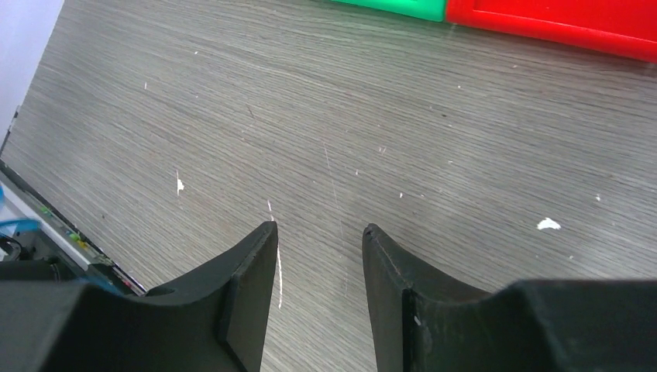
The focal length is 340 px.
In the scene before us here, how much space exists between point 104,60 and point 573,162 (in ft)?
1.484

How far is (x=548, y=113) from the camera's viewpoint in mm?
191

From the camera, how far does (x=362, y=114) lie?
23.8 centimetres

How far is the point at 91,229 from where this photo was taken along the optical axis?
34.4 centimetres

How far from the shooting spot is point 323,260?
0.234 metres

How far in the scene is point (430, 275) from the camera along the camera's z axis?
87mm

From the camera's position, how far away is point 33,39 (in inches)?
18.00

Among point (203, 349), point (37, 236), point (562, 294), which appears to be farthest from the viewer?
point (37, 236)

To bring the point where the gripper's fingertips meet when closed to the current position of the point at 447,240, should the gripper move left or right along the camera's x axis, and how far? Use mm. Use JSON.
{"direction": "right", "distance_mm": 78}

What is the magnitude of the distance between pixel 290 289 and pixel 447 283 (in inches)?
6.95

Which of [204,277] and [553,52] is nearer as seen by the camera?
[204,277]

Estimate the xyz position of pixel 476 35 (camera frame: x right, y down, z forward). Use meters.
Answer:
(0.097, -0.100, 0.213)

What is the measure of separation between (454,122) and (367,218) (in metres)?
0.083

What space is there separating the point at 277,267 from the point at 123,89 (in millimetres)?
266

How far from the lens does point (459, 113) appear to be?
0.211 m

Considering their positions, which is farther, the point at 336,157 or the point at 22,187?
the point at 22,187

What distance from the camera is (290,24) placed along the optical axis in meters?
0.276

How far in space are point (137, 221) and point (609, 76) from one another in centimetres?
37.2

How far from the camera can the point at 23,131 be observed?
0.428 m

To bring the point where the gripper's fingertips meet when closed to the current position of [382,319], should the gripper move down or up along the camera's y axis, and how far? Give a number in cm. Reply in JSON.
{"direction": "down", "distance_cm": 2.0}

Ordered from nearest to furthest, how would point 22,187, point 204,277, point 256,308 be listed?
point 204,277, point 256,308, point 22,187

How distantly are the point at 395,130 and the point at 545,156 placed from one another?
0.089m

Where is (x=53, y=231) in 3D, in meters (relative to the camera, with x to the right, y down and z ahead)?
(-0.301, 0.046, 0.367)

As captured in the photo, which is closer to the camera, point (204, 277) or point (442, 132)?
point (204, 277)

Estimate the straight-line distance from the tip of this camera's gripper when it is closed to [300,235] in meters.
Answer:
0.098

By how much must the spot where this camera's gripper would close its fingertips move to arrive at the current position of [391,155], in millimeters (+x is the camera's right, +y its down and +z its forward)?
(48, -41, 76)

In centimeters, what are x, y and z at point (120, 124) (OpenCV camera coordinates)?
(-21.4, -6.9, 34.8)
